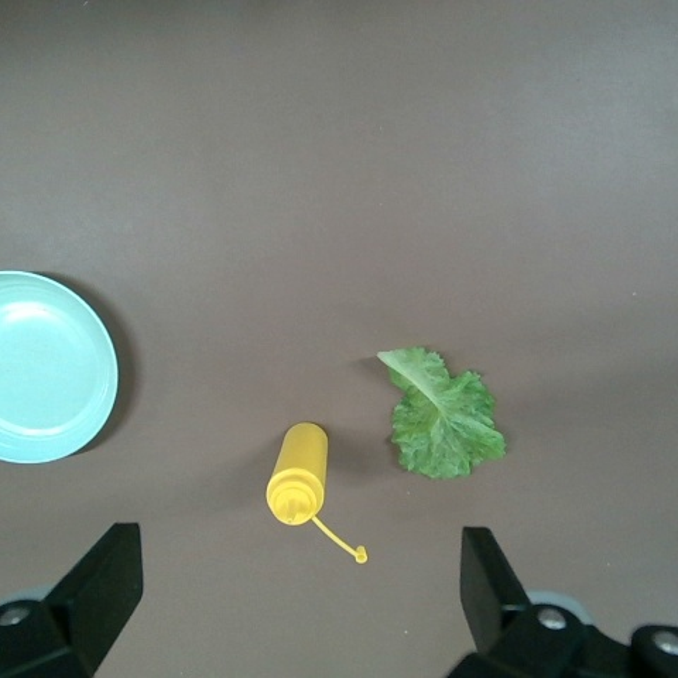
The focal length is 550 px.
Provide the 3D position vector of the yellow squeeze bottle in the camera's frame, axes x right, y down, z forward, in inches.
-1.4, 4.6, 17.3

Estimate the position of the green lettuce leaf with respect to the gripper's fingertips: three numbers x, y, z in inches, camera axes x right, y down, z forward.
4.6, 1.3, 15.8

